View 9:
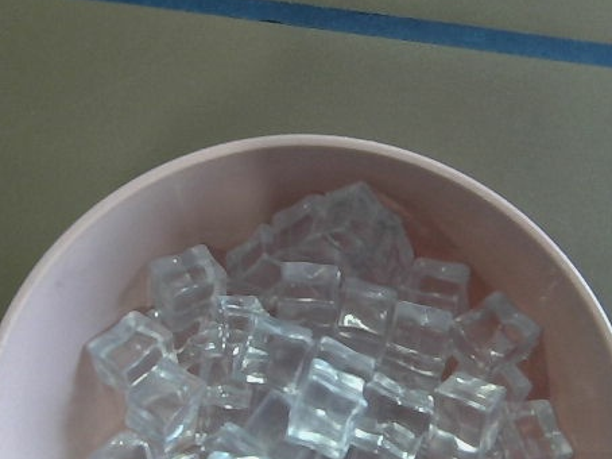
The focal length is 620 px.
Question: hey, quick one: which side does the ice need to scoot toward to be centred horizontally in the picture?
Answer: right

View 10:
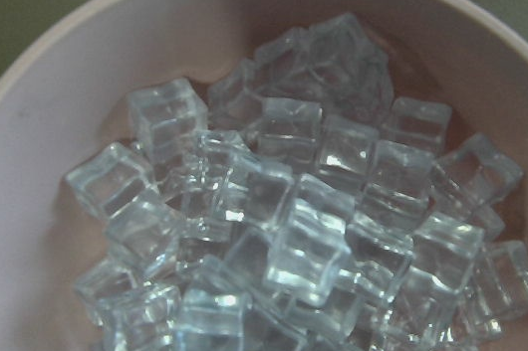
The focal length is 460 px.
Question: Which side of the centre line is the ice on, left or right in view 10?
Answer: left

